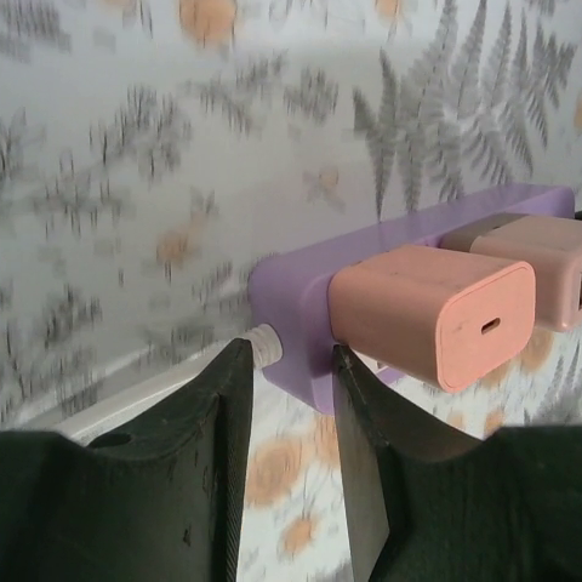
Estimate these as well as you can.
Find the purple socket strip in the camera frame (x right, y down, z forward) and report its coordinates in mm.
[1, -3, 146]
Please provide the camera-relative position of the plug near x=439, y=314 as an (x, y, z) triple in mm, using the convention x right, y down, z forward.
[35, 5, 111]
